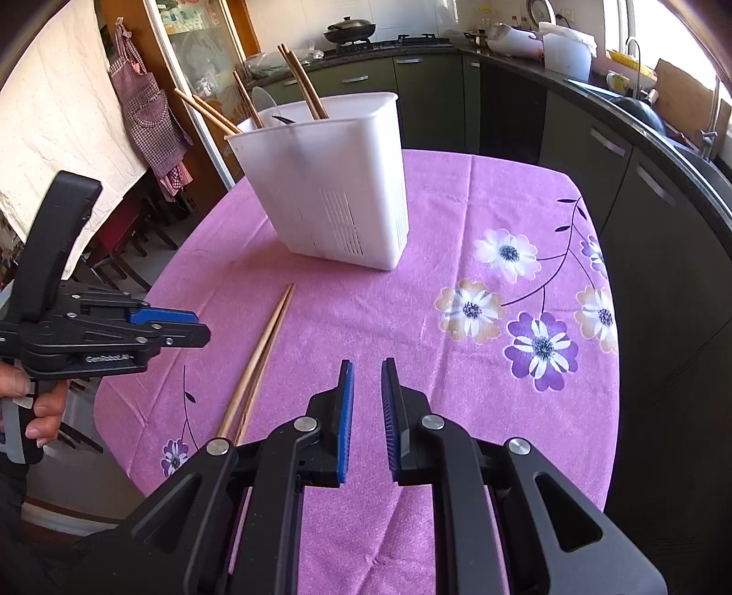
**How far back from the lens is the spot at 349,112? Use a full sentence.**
The photo places the spot at 349,112 at a depth of 195 mm.

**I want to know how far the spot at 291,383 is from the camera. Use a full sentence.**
The camera sees the spot at 291,383 at a depth of 229 mm.

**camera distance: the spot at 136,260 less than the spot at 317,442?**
nope

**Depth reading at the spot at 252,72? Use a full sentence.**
The camera depth at the spot at 252,72 is 1199 mm.

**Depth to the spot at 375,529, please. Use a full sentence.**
Relative to the camera, the spot at 375,529 sits at a depth of 151 mm.

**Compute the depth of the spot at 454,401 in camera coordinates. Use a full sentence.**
The camera is separated from the spot at 454,401 by 196 mm.

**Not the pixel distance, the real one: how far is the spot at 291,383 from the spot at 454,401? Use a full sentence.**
The segment joining the spot at 291,383 and the spot at 454,401 has a length of 135 mm.

